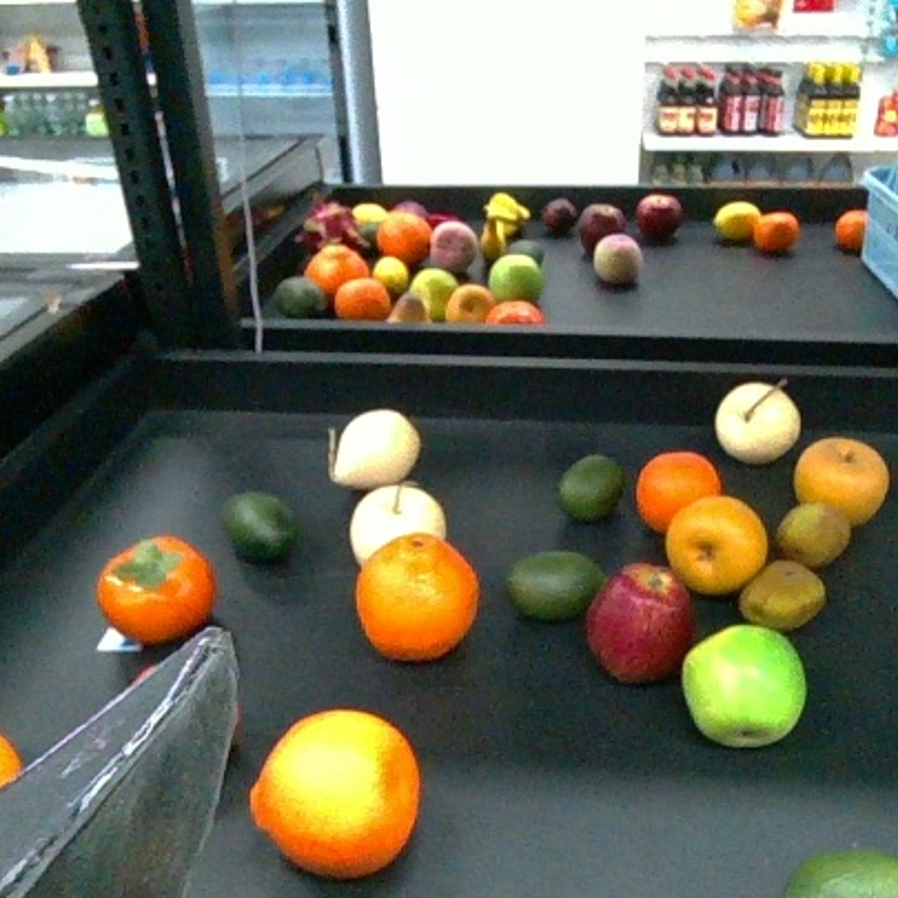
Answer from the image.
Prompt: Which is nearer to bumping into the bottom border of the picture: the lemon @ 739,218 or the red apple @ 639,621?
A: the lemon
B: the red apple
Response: B

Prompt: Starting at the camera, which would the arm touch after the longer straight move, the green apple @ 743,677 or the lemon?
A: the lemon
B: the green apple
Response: A

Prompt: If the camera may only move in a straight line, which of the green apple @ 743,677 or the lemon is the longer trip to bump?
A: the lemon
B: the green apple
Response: A

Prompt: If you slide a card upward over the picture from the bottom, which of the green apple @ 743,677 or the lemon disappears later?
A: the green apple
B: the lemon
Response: B

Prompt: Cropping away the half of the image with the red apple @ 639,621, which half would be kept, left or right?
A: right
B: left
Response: B

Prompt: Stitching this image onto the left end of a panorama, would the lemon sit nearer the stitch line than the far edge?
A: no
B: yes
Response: B

